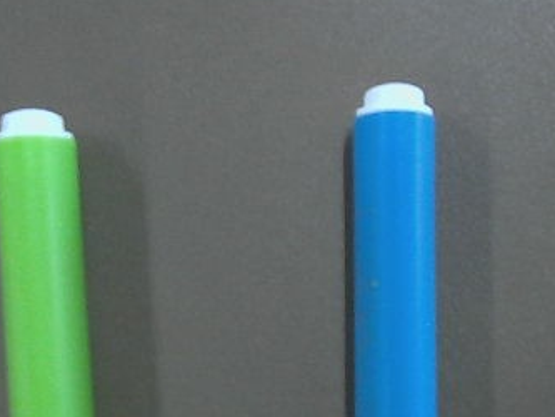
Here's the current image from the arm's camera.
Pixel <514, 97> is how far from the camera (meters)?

approx. 0.155 meters

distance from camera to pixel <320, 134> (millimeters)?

approx. 158 millimeters

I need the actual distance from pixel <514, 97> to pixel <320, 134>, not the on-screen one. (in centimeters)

approx. 4.0 centimeters

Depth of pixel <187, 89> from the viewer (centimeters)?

approx. 16.2 centimeters

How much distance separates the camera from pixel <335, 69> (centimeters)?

approx. 15.9 centimeters

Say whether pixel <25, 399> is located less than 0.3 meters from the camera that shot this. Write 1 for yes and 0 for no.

1

